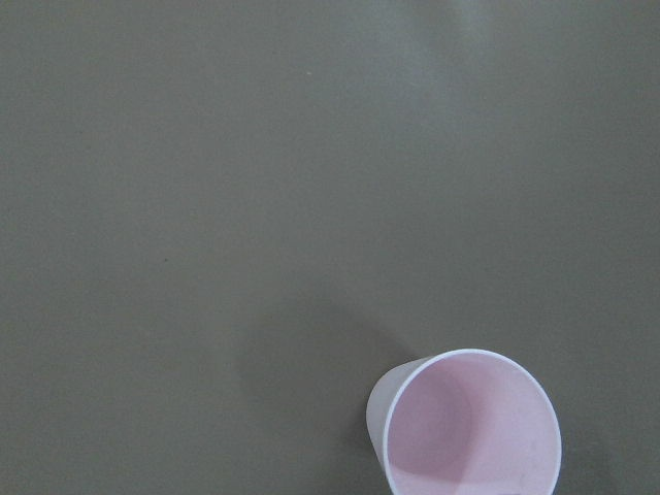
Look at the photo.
- From where this photo was taken, how far away is the spot at 161,409 (centimeters)? Roughly is fine.
- 26 centimetres
- What's the camera depth reading for the spot at 83,289 (centimeters)? Roughly is fine.
- 27 centimetres
- Is the spot at 237,188 out past 10 centimetres from the camera? Return a boolean.
- true
- Measure how far the spot at 161,409 and the spot at 629,399 are from each other. Measure in centimeters. Roughly is fine.
- 28 centimetres
- What depth does the camera see the spot at 629,399 at (centimeters)? Roughly is fine.
- 30 centimetres
- Give me the depth of the spot at 485,47. Measure in centimeters. Roughly is fine.
- 34 centimetres
- Roughly how far is the spot at 485,47 from the spot at 554,257 in the actual scene (centimeters)? Roughly is fine.
- 15 centimetres
- Depth reading at the spot at 554,257 (centimeters)? Roughly is fine.
- 31 centimetres
